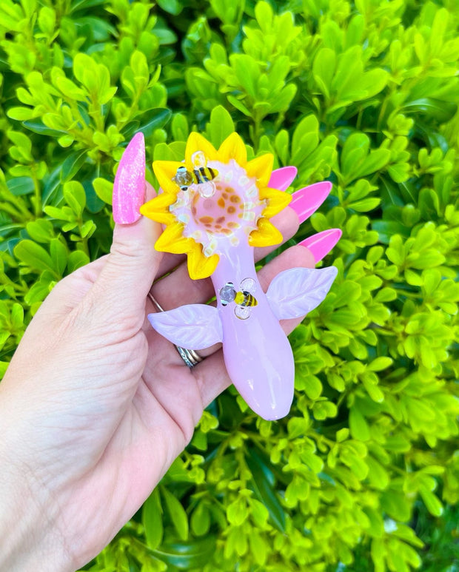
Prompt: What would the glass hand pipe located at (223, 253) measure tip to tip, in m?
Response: 0.117 m or so.

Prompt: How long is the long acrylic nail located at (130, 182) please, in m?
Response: Probably 0.035 m.

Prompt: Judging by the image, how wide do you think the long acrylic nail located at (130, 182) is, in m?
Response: Something like 0.011 m.

